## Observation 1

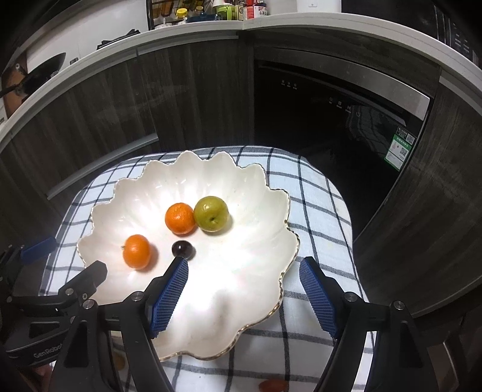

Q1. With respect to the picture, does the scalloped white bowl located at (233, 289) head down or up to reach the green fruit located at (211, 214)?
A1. up

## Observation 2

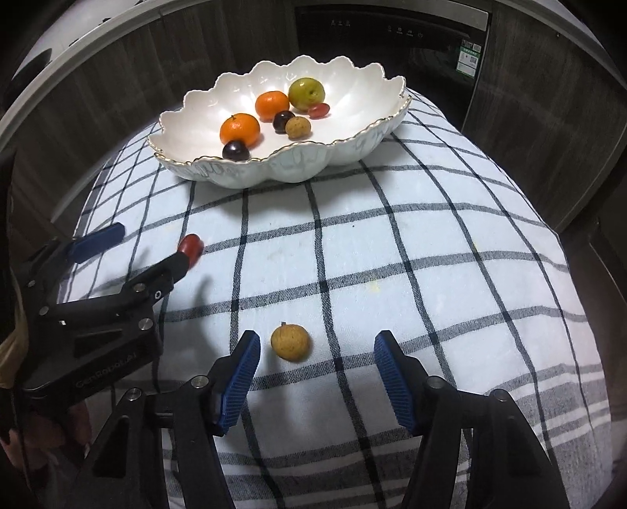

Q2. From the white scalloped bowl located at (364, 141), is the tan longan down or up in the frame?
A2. down

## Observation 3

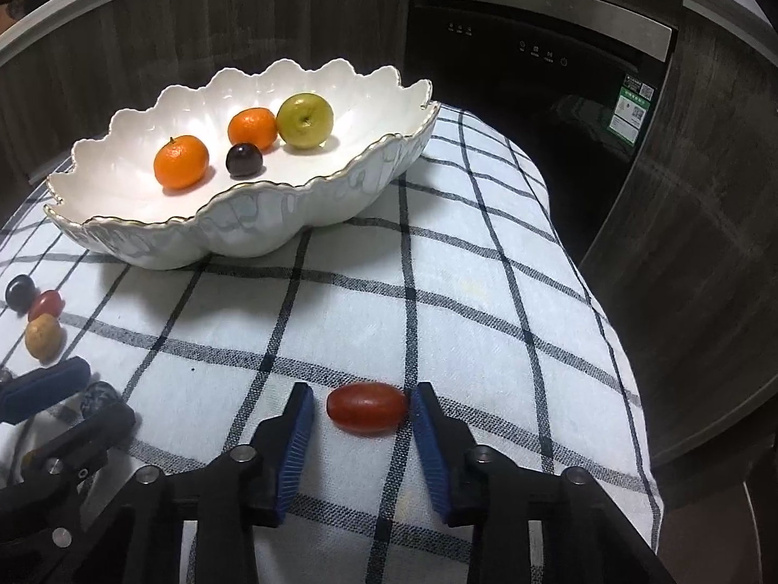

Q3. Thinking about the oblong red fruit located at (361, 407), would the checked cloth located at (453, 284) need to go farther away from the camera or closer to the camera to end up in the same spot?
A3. closer

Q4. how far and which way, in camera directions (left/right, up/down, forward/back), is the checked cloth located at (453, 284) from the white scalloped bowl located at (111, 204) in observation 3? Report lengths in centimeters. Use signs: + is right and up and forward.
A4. [+23, -6, -2]

